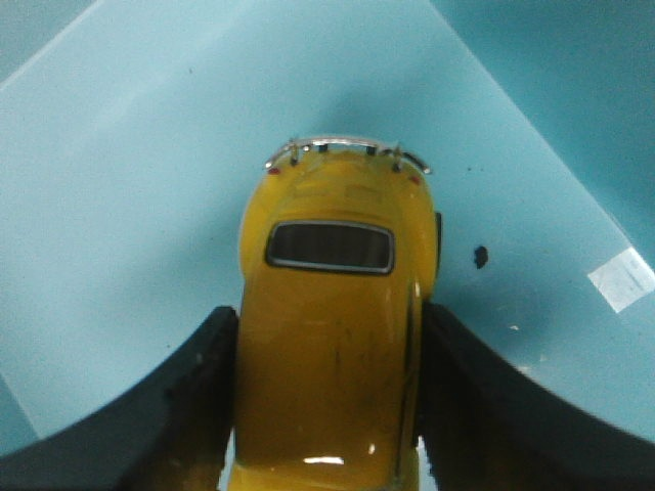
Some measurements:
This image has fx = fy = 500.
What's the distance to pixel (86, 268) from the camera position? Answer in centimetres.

roughly 19.2 centimetres

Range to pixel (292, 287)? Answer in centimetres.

roughly 9.5 centimetres

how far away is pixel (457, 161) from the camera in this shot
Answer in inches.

roughly 6.8 inches

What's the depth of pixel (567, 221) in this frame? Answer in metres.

roughly 0.166 metres

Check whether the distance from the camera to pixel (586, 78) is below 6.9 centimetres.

no

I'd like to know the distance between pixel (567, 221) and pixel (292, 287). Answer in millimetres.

roughly 112 millimetres

